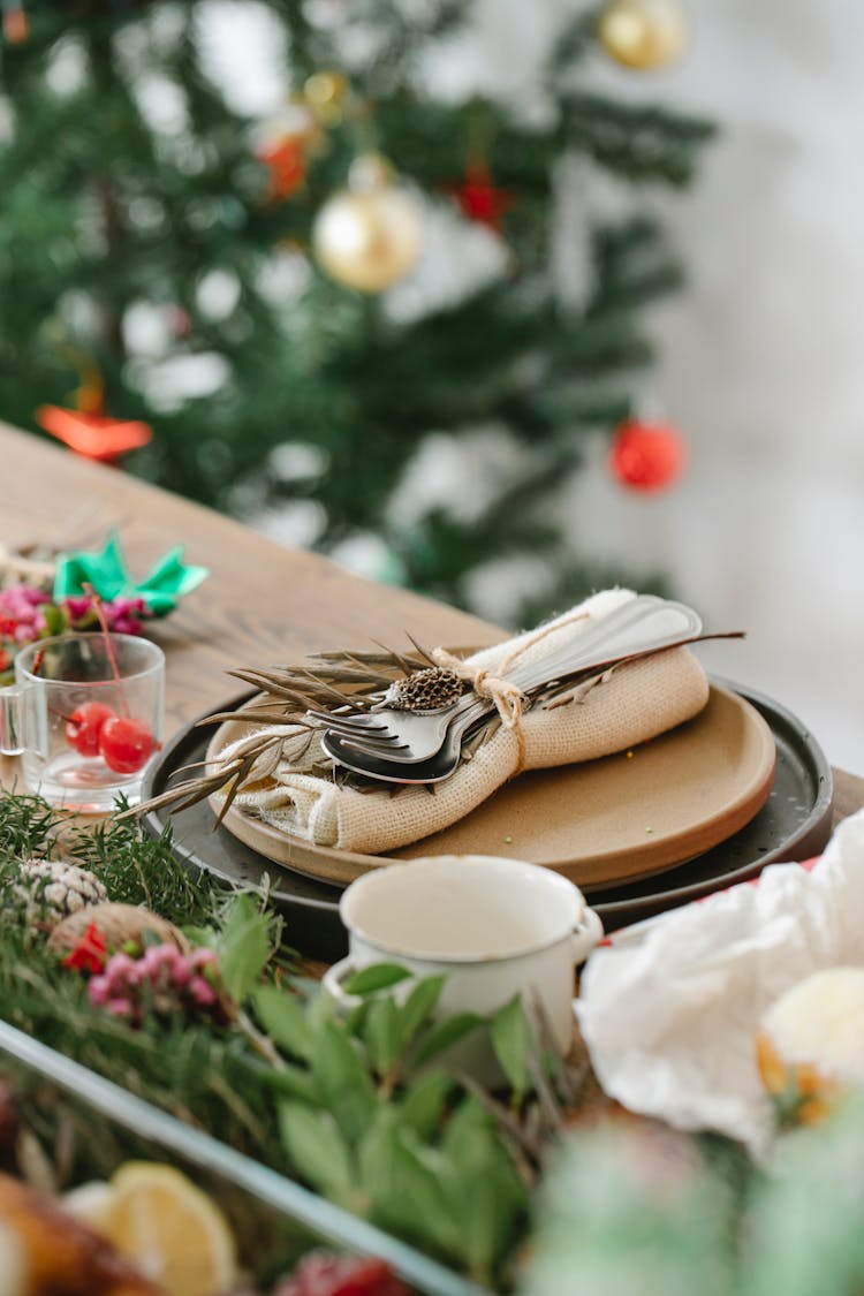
**How broad is the white enamel mug?**
In reality, the white enamel mug is 0.094 m wide.

**longest dimension the dark round tray**
The estimated length of the dark round tray is 0.276 m.

**Actual length of the silver fork, please.**
At its longest, the silver fork measures roughly 0.174 m.

**Tell me how far into the scene the dark round tray sits, measured from the camera.**
The distance between the camera and the dark round tray comes out to 0.902 m.

**Whats the length of the terracotta plate at pixel (585,805)**
Physically, the terracotta plate at pixel (585,805) is about 0.234 m in length.

